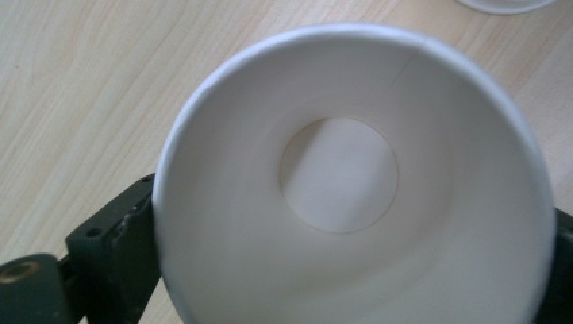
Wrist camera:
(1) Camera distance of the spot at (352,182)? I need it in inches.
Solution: 5.0 inches or so.
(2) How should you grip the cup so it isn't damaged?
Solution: Gently, without squeezing its sides.
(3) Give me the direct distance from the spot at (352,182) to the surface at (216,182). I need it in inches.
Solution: Looks like 2.5 inches.
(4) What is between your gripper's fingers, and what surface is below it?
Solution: A white cup is between my gripper's fingers, above a light wood-grain surface.
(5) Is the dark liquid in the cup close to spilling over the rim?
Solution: There's no dark liquid in the cup; it looks empty.
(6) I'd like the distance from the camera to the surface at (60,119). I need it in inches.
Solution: Somewhere near 6.8 inches.
